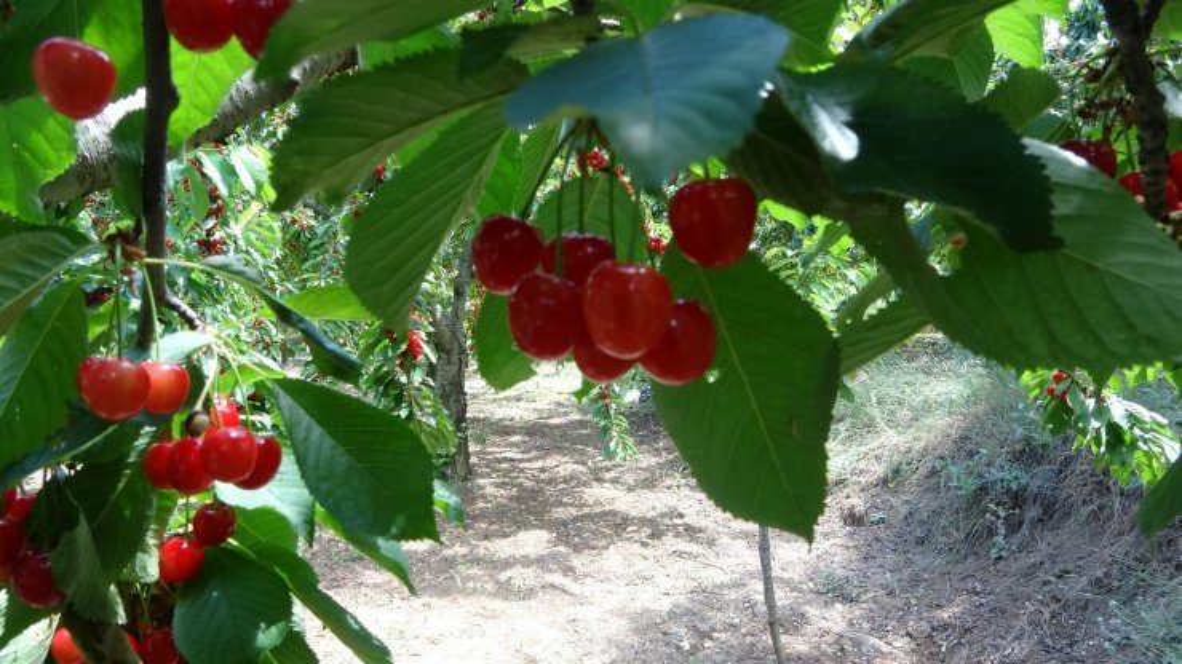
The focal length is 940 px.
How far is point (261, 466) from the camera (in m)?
0.406
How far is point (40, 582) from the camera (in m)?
0.394
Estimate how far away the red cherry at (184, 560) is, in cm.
44.3
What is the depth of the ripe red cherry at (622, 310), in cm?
21.0
